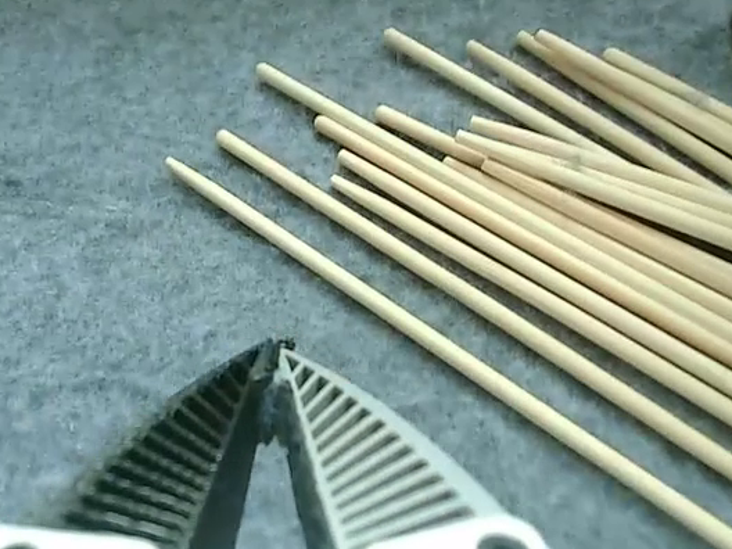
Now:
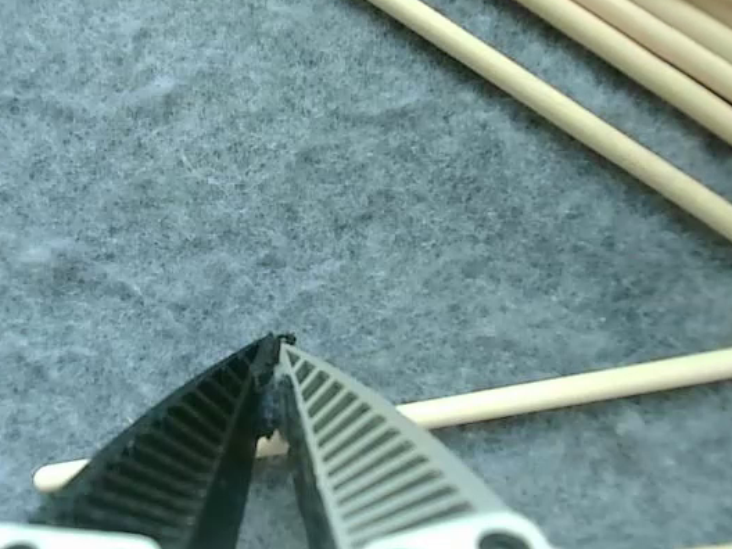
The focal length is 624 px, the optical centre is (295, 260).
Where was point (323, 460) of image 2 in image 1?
on the gripper
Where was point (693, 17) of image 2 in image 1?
[637, 351]
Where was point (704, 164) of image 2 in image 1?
[664, 471]
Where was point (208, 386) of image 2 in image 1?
on the gripper
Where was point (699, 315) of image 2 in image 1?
out of view
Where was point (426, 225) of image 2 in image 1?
hidden
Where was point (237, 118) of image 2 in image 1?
hidden
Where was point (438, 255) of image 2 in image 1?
hidden
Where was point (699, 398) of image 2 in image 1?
out of view
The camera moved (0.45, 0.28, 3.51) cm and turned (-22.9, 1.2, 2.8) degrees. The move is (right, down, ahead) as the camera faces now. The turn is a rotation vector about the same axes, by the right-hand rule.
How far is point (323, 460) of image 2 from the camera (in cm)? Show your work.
Same point in image 1: it moves with the camera, so can't triangulate
Depth by eye ~ 9.0 cm
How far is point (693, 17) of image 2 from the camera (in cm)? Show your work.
Same point in image 1: (637, 351)
Lens distortion: small
Corrected for the turn = (637, 351) rotated by (22.9, -1.2, -2.8) degrees = (627, 81)
Shift in x = 627 - 693 = -66 px
Pixels from centre = 627 - 295 = 332 px
Depth = (focal length * move right - pixels from centre * move ahead) / shift = (624 * 0.45 - 332 * 3.51) / (-66) = (280.8 - 1165.32) / (-66) = -884.52 / (-66) = 13.4 cm
